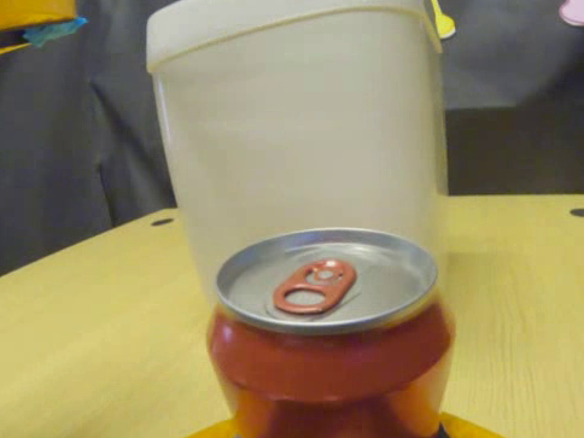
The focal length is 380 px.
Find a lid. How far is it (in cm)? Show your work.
Pixel: (339, 280)
Edge pixels: (216, 281), (434, 281)
Size in the image = 434 − 216 = 218 px
True size ≈ 5.3 cm
Depth = focal length × true size / size in the image = 380 × 5.3 / 218 = 9.2 cm
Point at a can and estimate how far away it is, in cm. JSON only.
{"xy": [328, 328], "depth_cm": 7.5}
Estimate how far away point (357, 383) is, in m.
0.076
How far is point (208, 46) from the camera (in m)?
0.198
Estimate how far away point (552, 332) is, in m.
0.253
